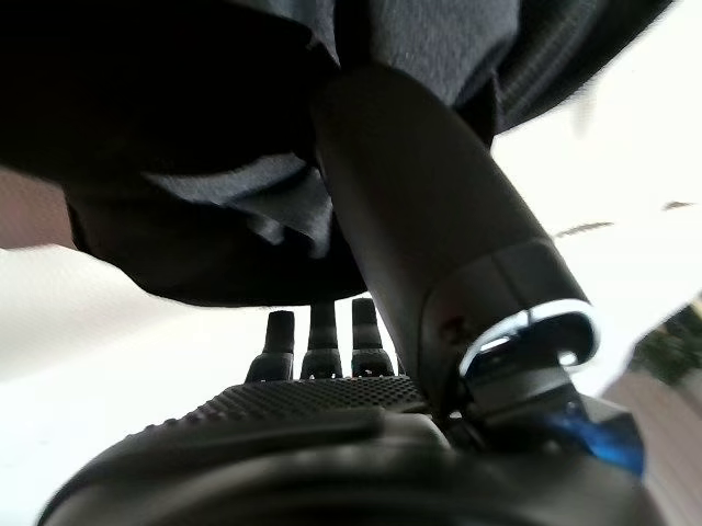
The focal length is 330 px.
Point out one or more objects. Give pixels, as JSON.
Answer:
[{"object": "dark cloth", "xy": [221, 132]}]

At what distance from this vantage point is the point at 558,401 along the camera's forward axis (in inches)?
2.01

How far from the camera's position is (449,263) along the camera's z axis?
55mm

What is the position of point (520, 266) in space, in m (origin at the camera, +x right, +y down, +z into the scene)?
(0.027, 0.002, 0.053)

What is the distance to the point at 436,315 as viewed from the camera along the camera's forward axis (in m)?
0.055

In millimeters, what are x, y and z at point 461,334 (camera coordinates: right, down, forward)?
(18, 12, 53)

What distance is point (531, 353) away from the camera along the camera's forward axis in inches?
2.20

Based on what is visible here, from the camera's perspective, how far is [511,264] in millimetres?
53

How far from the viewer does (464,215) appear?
0.190 feet

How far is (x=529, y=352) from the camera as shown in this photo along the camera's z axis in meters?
0.056

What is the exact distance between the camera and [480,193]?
0.060 m
